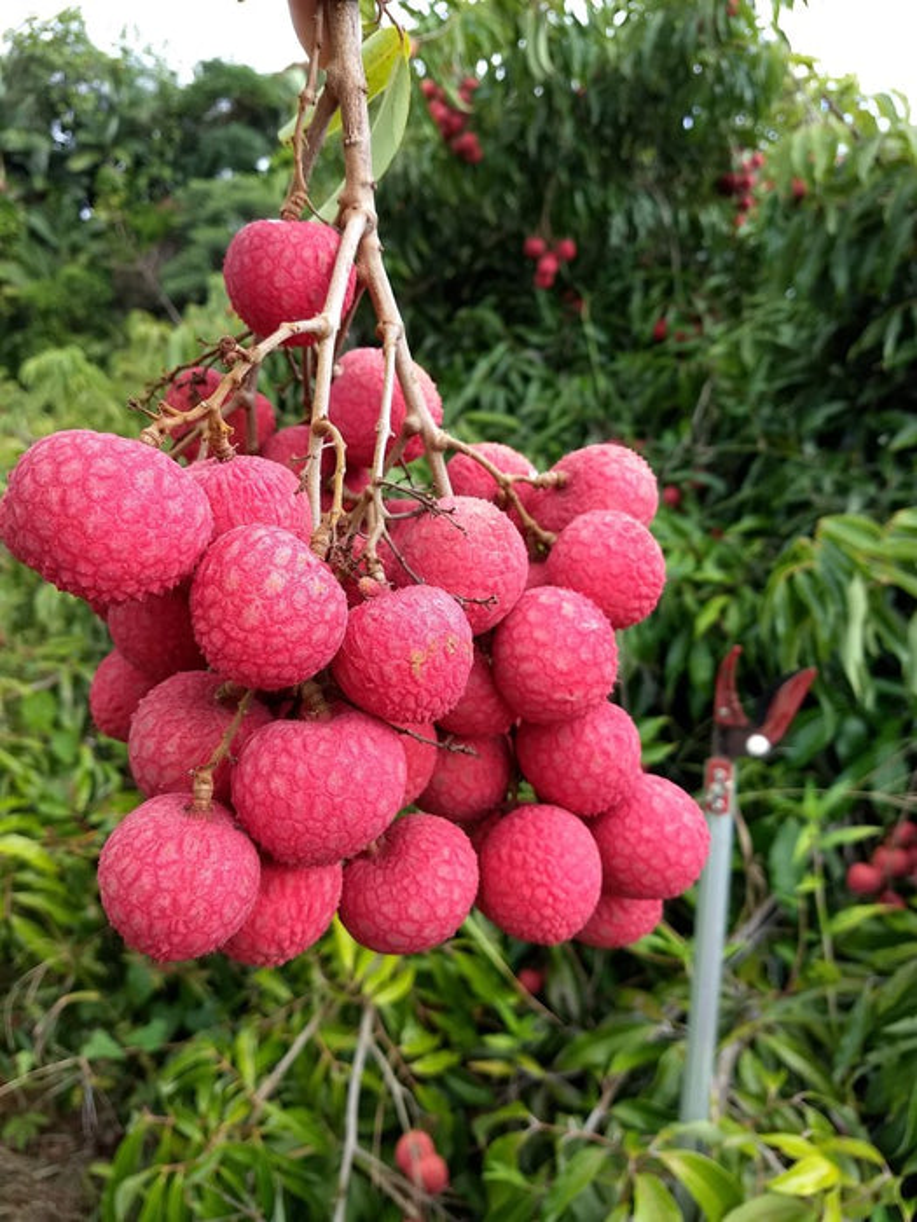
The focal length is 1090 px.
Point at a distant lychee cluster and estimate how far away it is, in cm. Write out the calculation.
Location: (455, 117)
Endpoints: (428, 77), (474, 164)
Size in the image = √((474 - 428)² + (164 - 77)²) = 98 px
Actual size ≈ 16.1 cm
Depth = focal length × actual size / size in the image = 1090 × 16.1 / 98 = 179.1 cm
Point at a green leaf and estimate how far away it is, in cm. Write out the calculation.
Location: (704, 1182)
Endpoints: (664, 1151), (734, 1207)
Size in the image = √((734 - 664)² + (1207 - 1151)²) = 90 px
Actual size ≈ 6.1 cm
Depth = focal length × actual size / size in the image = 1090 × 6.1 / 90 = 73.9 cm
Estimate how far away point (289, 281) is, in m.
0.493
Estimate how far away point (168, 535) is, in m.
0.424
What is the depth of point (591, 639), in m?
0.497
